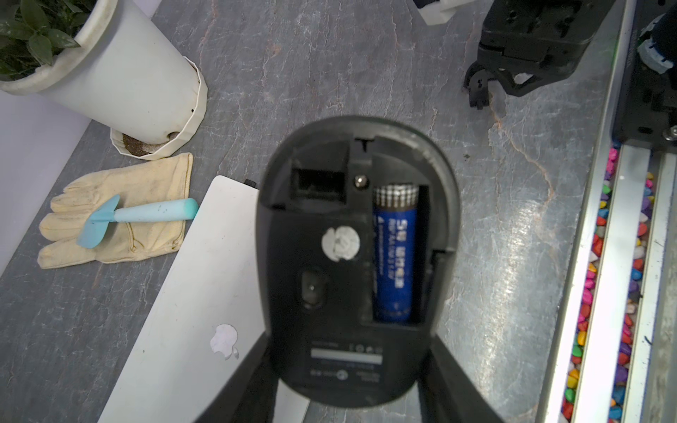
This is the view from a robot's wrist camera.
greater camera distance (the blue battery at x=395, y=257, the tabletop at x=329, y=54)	the tabletop
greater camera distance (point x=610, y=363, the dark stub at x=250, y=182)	the dark stub at x=250, y=182
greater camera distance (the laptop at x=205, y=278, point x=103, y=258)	point x=103, y=258
